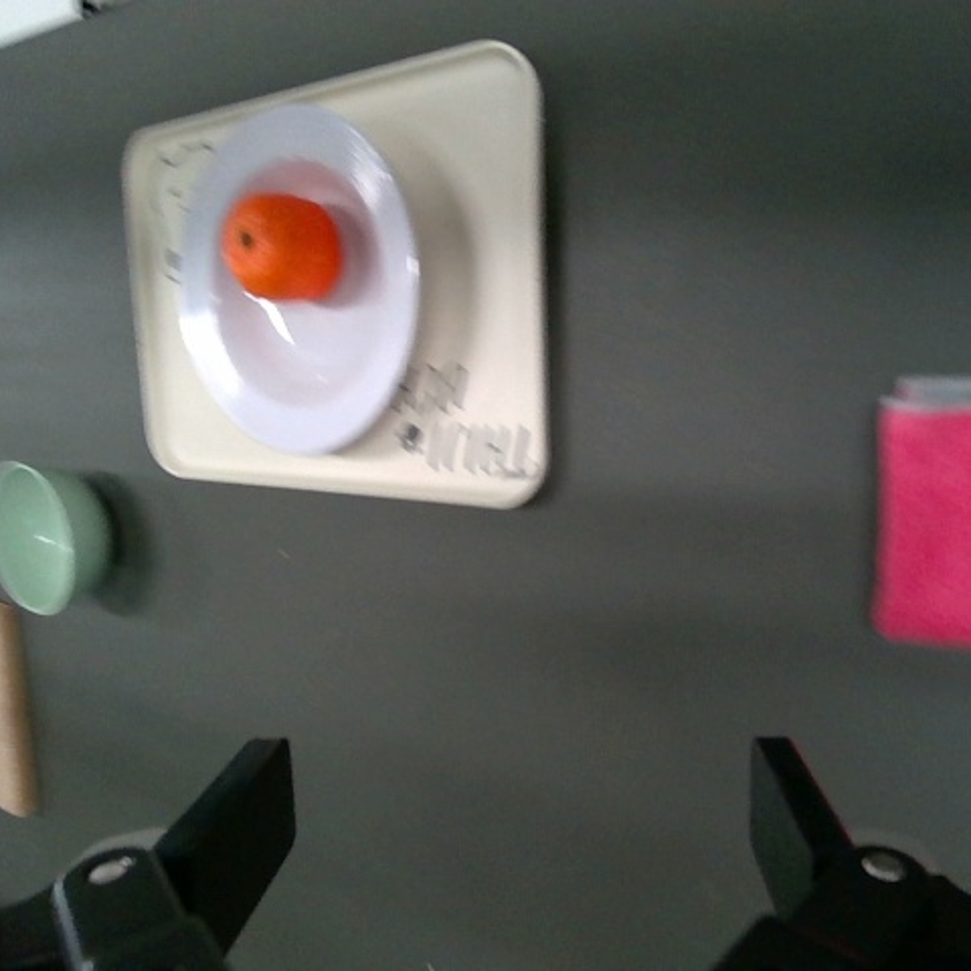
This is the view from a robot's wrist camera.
The width across the orange works out to 7.4 cm.
The photo places the orange at a depth of 47.4 cm.
The white plate at [302, 373] and the orange at [280, 241] sit about 10.6 cm from each other.
The distance between the lens and the white plate at [302, 373] is 55.5 cm.
